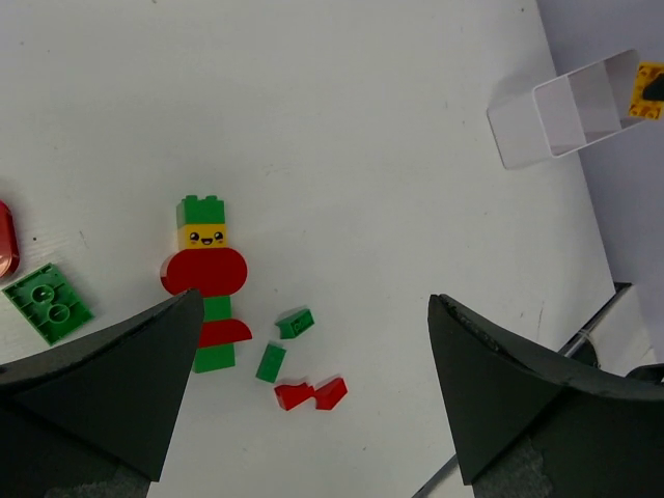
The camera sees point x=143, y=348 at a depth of 10.5 cm.
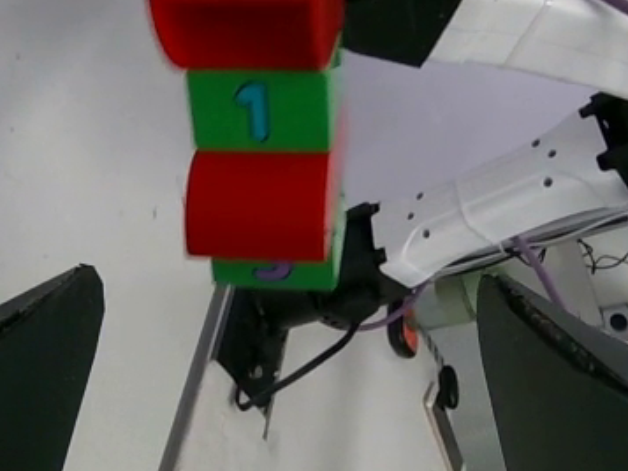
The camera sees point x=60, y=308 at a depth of 12.7 cm.
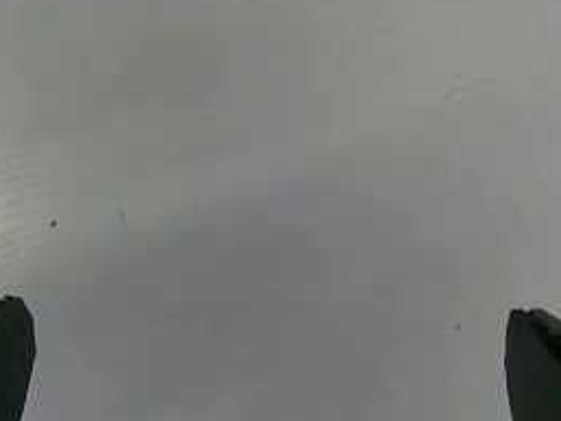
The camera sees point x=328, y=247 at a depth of 38.6 cm.
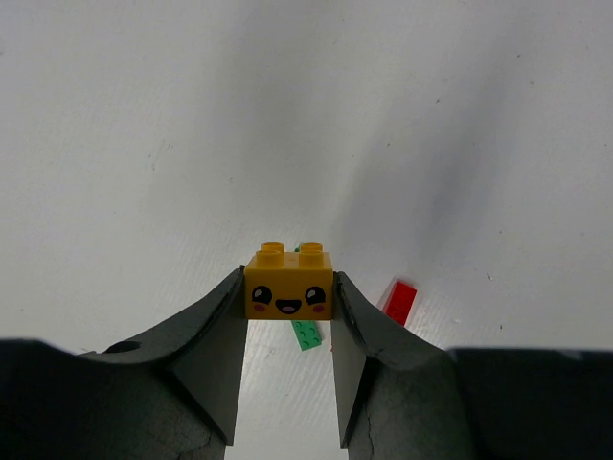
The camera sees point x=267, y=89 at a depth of 29.1 cm.
